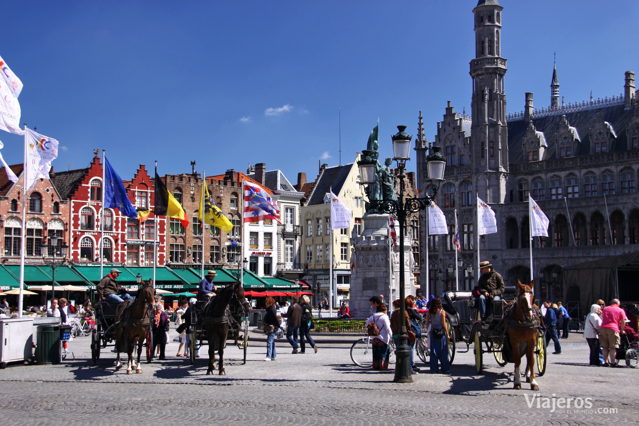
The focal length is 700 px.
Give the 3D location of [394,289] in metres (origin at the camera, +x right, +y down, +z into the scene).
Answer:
(3.34, 3.41, 31.33)

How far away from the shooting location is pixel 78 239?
51.0 meters

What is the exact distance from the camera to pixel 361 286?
30.9 m

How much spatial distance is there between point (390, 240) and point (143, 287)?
17.2 metres

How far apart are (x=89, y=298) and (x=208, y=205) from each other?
12.7 meters

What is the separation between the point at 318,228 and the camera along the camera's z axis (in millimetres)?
68375

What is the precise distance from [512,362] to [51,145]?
49.5 ft

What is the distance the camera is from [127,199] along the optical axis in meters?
35.5

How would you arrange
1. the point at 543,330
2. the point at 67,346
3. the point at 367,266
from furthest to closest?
the point at 367,266 → the point at 67,346 → the point at 543,330

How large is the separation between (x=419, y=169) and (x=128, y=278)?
26.8 m

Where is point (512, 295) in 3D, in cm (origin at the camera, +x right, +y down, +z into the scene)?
(453, 193, 1644)

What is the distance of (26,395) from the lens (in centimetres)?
1200

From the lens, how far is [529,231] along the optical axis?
4803 cm

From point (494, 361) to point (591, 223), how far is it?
38207 millimetres

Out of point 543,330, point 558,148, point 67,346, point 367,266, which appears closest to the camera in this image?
point 543,330

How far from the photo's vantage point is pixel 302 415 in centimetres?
1009

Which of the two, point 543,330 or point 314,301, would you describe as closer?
point 543,330

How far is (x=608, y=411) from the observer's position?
10.4m

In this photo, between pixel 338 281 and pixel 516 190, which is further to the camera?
pixel 338 281

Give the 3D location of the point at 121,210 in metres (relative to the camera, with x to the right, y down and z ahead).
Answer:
(-10.22, -0.13, 36.06)

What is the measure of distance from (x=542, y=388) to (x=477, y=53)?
47.0 metres

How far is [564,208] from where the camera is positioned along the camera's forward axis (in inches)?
2077
